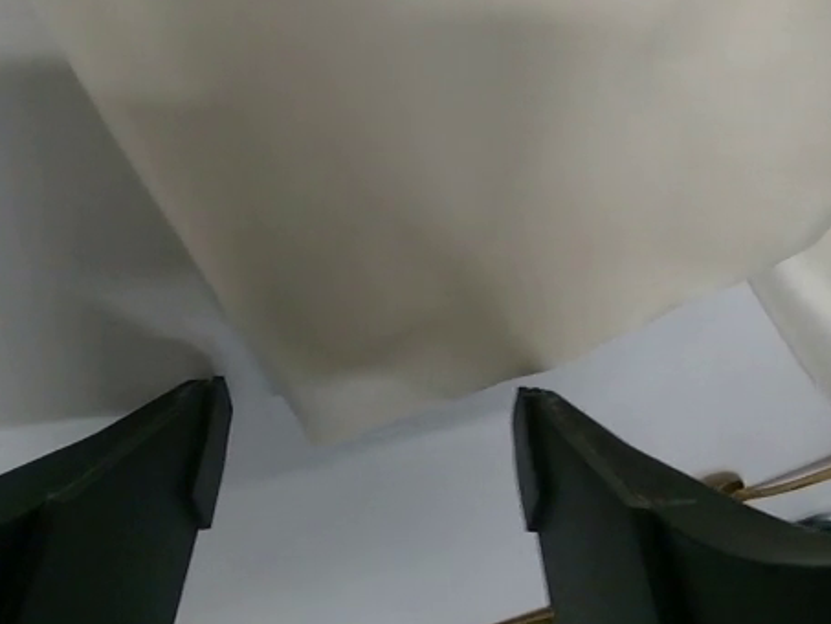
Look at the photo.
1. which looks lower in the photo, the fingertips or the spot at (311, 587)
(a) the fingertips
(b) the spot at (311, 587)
(b)
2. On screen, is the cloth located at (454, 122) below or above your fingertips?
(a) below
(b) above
(b)
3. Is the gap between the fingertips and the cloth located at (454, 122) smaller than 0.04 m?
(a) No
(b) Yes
(a)
